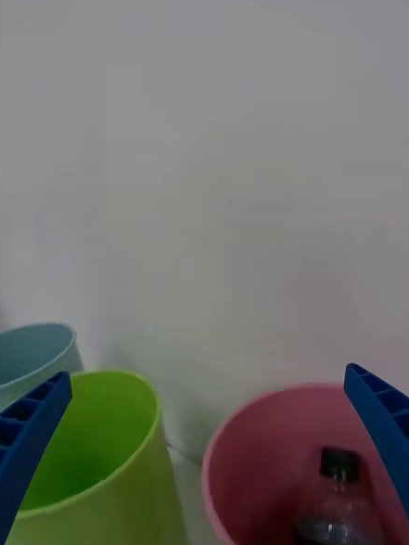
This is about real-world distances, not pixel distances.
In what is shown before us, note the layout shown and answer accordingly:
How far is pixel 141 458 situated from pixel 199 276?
0.604 ft

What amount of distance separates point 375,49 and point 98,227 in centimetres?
36.4

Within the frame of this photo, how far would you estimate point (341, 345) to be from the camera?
0.991ft

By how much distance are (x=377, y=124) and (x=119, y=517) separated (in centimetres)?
32.6

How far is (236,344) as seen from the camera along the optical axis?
1.268 feet

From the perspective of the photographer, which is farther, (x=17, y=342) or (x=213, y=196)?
(x=17, y=342)

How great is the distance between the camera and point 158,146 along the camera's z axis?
0.365m

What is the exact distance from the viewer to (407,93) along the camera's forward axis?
21.8 cm

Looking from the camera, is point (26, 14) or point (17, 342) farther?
point (17, 342)

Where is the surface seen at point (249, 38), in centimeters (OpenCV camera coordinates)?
(3.3, -17.5, 27.1)

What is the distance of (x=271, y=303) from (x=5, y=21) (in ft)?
1.623

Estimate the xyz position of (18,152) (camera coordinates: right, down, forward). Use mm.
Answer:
(-286, -185, 557)

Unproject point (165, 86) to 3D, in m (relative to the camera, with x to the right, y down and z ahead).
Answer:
(-0.036, -0.171, 0.335)

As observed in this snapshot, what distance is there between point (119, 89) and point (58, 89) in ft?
0.383

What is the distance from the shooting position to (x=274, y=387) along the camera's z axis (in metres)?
0.372

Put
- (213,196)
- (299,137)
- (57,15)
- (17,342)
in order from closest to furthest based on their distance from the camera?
(299,137), (213,196), (57,15), (17,342)

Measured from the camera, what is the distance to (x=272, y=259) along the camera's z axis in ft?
1.050

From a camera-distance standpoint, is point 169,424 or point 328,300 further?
point 169,424

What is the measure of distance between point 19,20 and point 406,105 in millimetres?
472

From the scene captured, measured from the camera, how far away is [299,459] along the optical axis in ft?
1.046

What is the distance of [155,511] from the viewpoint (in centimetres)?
29.0

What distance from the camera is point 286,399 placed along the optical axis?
0.311 metres

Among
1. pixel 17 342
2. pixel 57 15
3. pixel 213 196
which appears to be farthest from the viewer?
pixel 17 342
